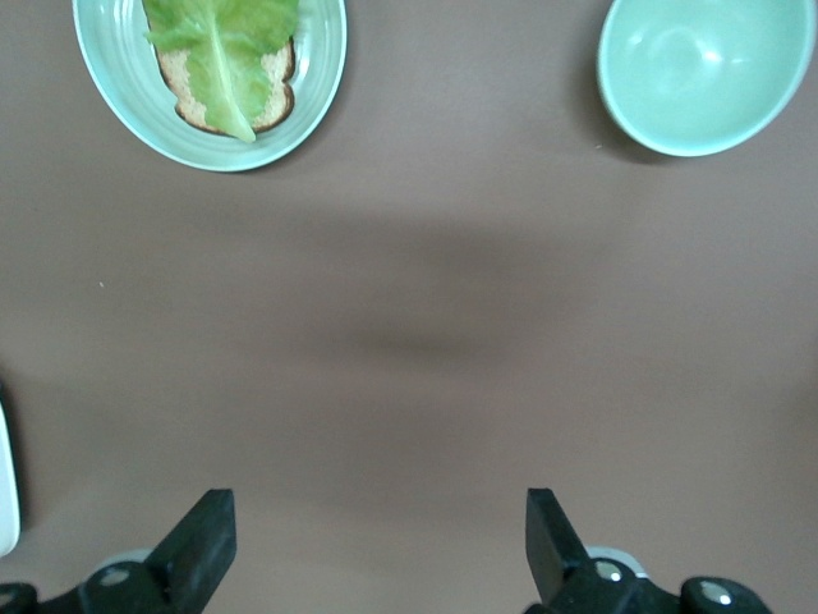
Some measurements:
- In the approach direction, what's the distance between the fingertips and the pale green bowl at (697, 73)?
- 211 millimetres or so.
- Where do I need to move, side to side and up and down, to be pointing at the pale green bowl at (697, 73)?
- Needs 216 millimetres to the right and 218 millimetres up to point at the pale green bowl at (697, 73).
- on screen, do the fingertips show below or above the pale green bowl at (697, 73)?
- The fingertips appear below the pale green bowl at (697, 73) in the camera image.
